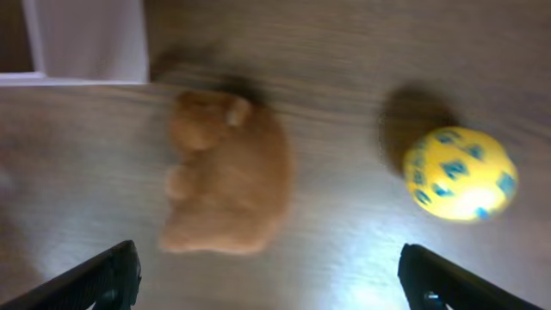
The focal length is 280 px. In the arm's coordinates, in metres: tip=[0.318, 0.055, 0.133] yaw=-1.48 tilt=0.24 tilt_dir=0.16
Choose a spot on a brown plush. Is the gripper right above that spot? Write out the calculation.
Brown plush: pixel (228, 183)
Going straight down, the gripper lands at: (275, 180)
Offset right in the image ≈ -0.029 m
Offset up in the image ≈ 0.002 m
Image right, in the arm's axes = (cos(yaw), sin(yaw)) = (cos(-1.48), sin(-1.48)) = (0.091, -0.996)
Image up, in the arm's axes = (-sin(yaw), cos(yaw)) = (0.996, 0.091)
Move = offset right · image right + offset up · image up = -0.029 · (0.091, -0.996) + 0.002 · (0.996, 0.091) = (-0.001, 0.029) m
New position = tip + move = (0.318, 0.055) + (-0.001, 0.029) = (0.317, 0.084) m
Length of the move = √((-0.001)² + 0.029²) = 0.029 m
Lined up (within 0.02 m)? 0.029 ≥ 0.02, so no
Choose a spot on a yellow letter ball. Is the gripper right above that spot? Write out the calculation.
Yellow letter ball: pixel (460, 170)
Going straight down, the gripper lands at: (275, 180)
Offset right in the image ≈ 0.116 m
Offset up in the image ≈ 0.009 m
Image right, in the arm's axes = (cos(yaw), sin(yaw)) = (cos(-1.48), sin(-1.48)) = (0.091, -0.996)
Image up, in the arm's axes = (-sin(yaw), cos(yaw)) = (0.996, 0.091)
Move = offset right · image right + offset up · image up = 0.116 · (0.091, -0.996) + 0.009 · (0.996, 0.091) = (0.020, -0.115) m
New position = tip + move = (0.318, 0.055) + (0.020, -0.115) = (0.338, -0.060) m
Length of the move = √(0.020² + (-0.115)²) = 0.117 m
Lined up (within 0.02 m)? 0.117 ≥ 0.02, so no
